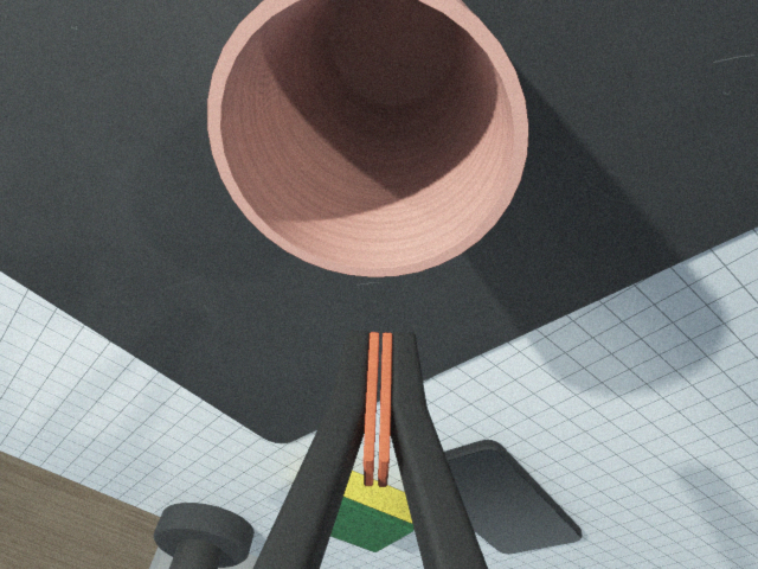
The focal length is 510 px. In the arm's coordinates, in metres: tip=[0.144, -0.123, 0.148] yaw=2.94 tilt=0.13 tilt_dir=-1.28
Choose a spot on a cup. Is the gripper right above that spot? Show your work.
Cup: at (367, 130)
Where the gripper would land: (401, 179)
Offset right in the image ≈ -0.014 m
Offset up in the image ≈ 0.003 m
Image right, in the arm's axes = (cos(yaw), sin(yaw)) = (cos(2.94), sin(2.94)) = (-0.980, 0.200)
Image up, in the arm's axes = (-sin(yaw), cos(yaw)) = (-0.200, -0.980)
Move = offset right × image right + offset up × image up = -0.014 × (-0.980, 0.200) + 0.003 × (-0.200, -0.980) = (0.013, -0.006) m
New position = tip + move = (0.144, -0.123) + (0.013, -0.006) = (0.157, -0.129) m
Length of the move = √(0.013² + (-0.006)²) = 0.014 m
Lined up (within 0.02 m)? 0.014 < 0.02, so yes
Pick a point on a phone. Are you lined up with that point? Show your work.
Phone: at (507, 500)
Where the gripper would land: (401, 179)
Offset right in the image ≈ 0.094 m
Offset up in the image ≈ -0.296 m
Image right, in the arm's axes = (cos(yaw), sin(yaw)) = (cos(2.94), sin(2.94)) = (-0.980, 0.200)
Image up, in the arm's axes = (-sin(yaw), cos(yaw)) = (-0.200, -0.980)
Move = offset right × image right + offset up × image up = 0.094 × (-0.980, 0.200) + (-0.296) × (-0.200, -0.980) = (-0.033, 0.309) m
New position = tip + move = (0.144, -0.123) + (-0.033, 0.309) = (0.111, 0.186) m
Length of the move = √((-0.033)² + 0.309²) = 0.311 m
Lined up (within 0.02 m)? 0.311 ≥ 0.02, so no
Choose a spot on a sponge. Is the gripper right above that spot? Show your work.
Sponge: at (372, 515)
Where the gripper would land: (401, 179)
Offset right in the image ≈ -0.009 m
Offset up in the image ≈ -0.298 m
Image right, in the arm's axes = (cos(yaw), sin(yaw)) = (cos(2.94), sin(2.94)) = (-0.980, 0.200)
Image up, in the arm's axes = (-sin(yaw), cos(yaw)) = (-0.200, -0.980)
Move = offset right × image right + offset up × image up = -0.009 × (-0.980, 0.200) + (-0.298) × (-0.200, -0.980) = (0.068, 0.290) m
New position = tip + move = (0.144, -0.123) + (0.068, 0.290) = (0.212, 0.167) m
Length of the move = √(0.068² + 0.290²) = 0.298 m
Lined up (within 0.02 m)? 0.298 ≥ 0.02, so no
